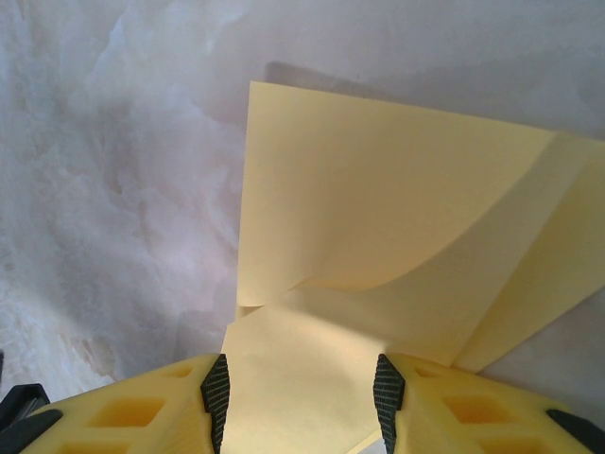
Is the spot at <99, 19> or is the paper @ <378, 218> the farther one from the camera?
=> The spot at <99, 19>.
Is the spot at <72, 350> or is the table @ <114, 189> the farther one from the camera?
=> The spot at <72, 350>.
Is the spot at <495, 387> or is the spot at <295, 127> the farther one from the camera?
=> The spot at <295, 127>.
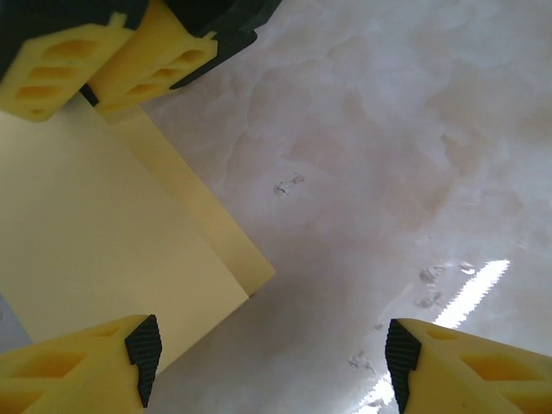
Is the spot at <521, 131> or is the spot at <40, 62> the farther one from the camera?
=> The spot at <521, 131>.
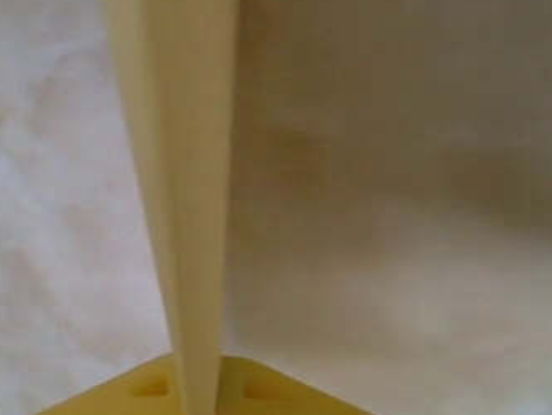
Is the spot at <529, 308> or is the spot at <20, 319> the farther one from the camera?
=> The spot at <20, 319>.
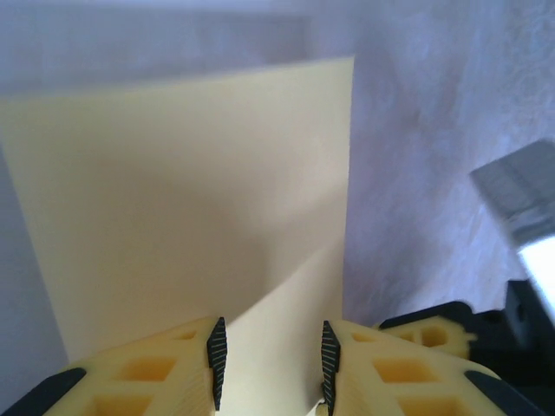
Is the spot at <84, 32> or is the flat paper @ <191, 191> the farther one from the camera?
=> The flat paper @ <191, 191>.
